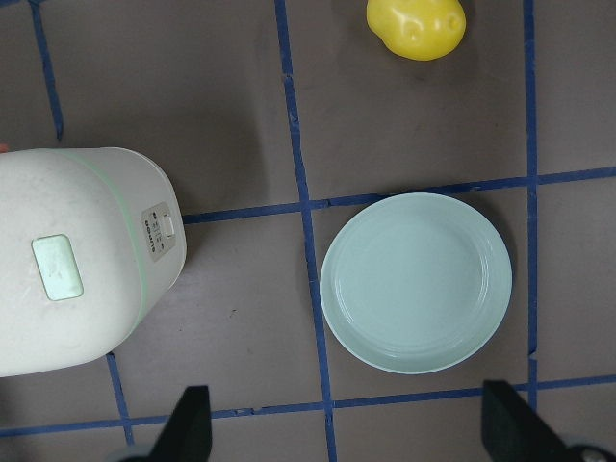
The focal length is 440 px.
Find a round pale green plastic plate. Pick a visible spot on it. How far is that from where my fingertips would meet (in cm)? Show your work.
Where the fingertips would meet: pixel (343, 395), depth: about 16.0 cm
Round pale green plastic plate: pixel (416, 274), depth: about 48.4 cm
Ahead = object depth - fingertip depth = 48.4 - 16.0 = 32.4 cm
Right of the fingertips: about 10.1 cm
Down from the fingertips: about -0.9 cm
Straight-line distance = sqrt(ahead^2 + right^2 + down^2) = sqrt(32.4^2 + 10.1^2 + (-0.9)^2) = 33.9 cm
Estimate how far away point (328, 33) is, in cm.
43.9
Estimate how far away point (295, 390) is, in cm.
52.5
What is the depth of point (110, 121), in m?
0.463
